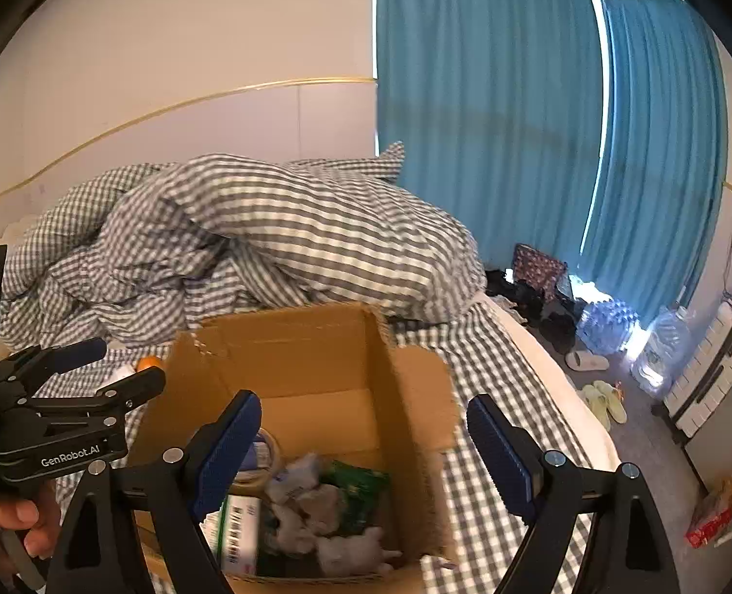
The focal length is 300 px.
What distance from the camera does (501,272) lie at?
1.752m

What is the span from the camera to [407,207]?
1.413ft

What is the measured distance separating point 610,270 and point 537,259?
64.5 centimetres

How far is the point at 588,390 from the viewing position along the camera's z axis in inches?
40.67

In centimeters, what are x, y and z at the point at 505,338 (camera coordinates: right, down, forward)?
(24.0, 7.0, 47.5)

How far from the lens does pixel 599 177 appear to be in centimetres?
149.7

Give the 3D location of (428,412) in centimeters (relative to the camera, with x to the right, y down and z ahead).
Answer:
(4.7, 8.7, 21.3)

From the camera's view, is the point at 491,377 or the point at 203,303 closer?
the point at 491,377

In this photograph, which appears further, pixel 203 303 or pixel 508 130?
pixel 508 130

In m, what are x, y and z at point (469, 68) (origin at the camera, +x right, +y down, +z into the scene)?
(0.511, -1.149, 1.101)

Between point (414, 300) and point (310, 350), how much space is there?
14.6 centimetres

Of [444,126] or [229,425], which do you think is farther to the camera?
[444,126]

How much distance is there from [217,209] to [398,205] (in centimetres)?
26.3

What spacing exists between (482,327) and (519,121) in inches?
56.96

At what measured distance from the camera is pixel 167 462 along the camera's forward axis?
0.208 ft

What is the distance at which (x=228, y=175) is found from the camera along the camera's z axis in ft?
1.167

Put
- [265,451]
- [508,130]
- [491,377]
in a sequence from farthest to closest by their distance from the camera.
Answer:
1. [508,130]
2. [491,377]
3. [265,451]

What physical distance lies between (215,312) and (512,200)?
1671 millimetres

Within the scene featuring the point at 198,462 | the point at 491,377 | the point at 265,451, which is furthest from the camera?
the point at 491,377

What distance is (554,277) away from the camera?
1651 mm

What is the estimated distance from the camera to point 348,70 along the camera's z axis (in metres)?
1.023

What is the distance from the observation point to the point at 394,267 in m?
0.351

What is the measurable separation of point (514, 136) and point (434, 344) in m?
1.483
